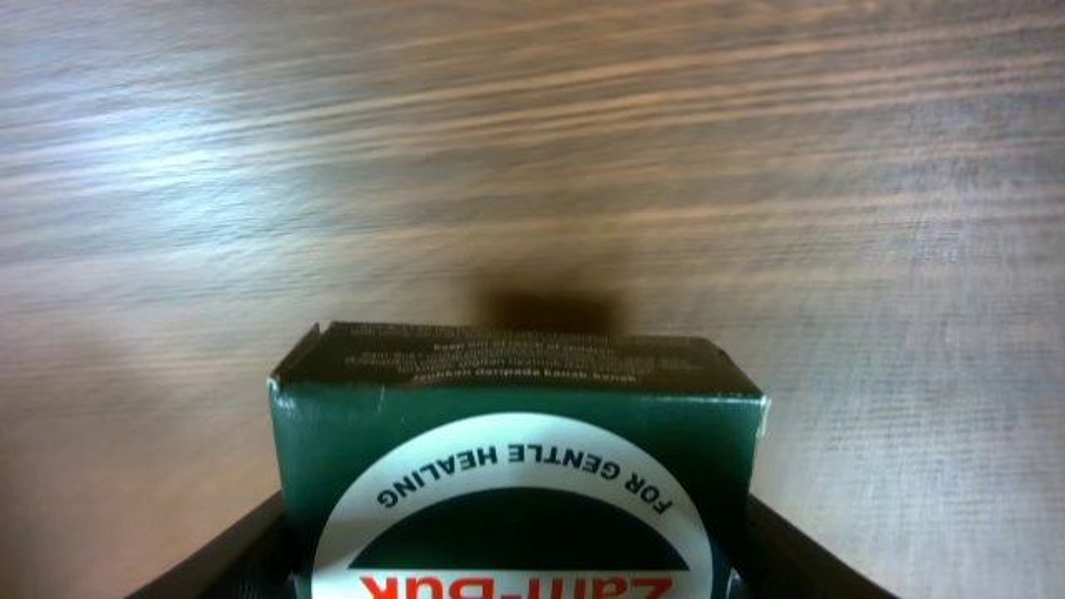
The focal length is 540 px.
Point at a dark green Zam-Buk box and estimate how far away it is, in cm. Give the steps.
Location: (516, 465)
Edges: (278, 460), (752, 460)
Apparent size = 752 − 278 = 474 px
Physical size ≈ 6.2 cm
Distance from the camera = focal length × physical size ÷ apparent size = 540 × 6.2 ÷ 474 = 7.1 cm
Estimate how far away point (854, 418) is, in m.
0.11
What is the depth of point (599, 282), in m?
0.11
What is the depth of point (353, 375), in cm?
6.9
